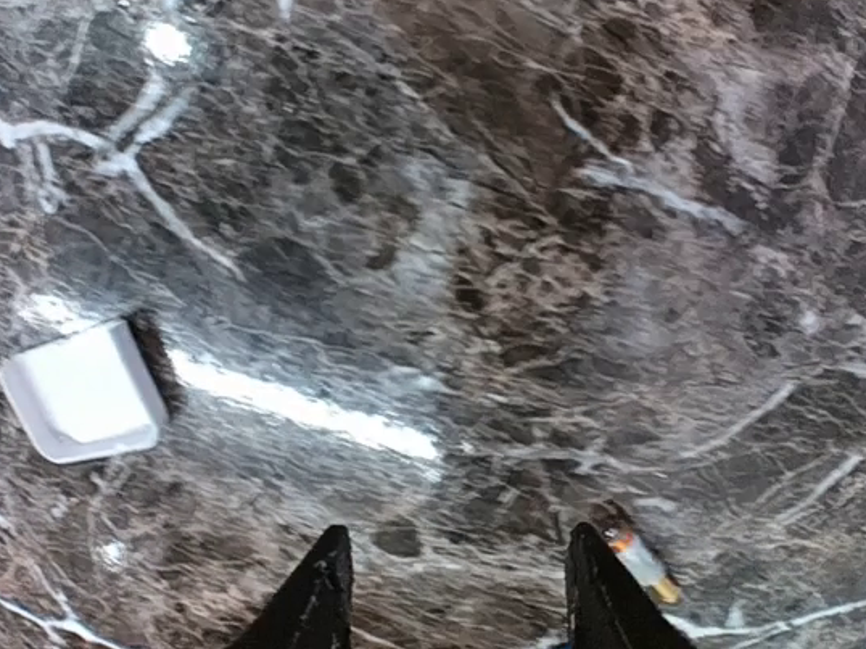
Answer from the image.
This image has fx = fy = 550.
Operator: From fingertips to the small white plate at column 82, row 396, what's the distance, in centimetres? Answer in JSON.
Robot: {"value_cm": 12.1}
